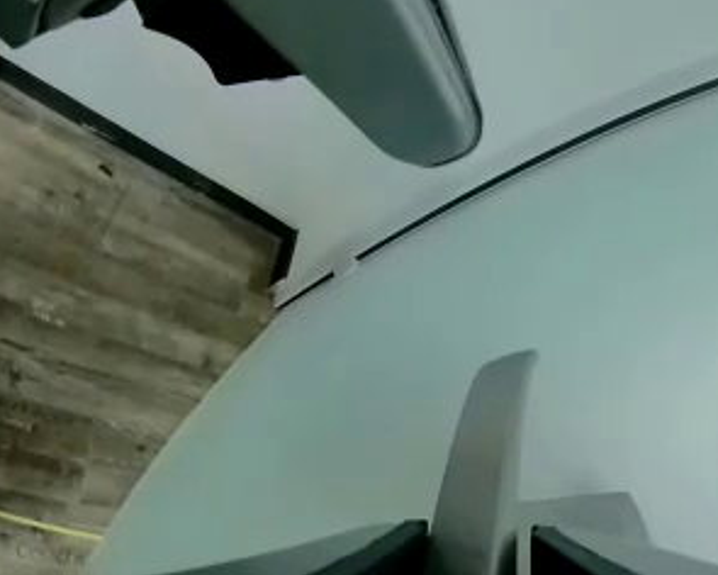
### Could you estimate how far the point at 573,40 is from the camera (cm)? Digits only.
51.3

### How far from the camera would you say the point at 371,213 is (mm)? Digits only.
988

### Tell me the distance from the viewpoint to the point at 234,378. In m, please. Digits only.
1.055

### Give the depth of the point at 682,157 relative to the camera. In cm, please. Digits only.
41.0

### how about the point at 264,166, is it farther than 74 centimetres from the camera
yep

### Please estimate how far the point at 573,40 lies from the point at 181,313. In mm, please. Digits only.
1080

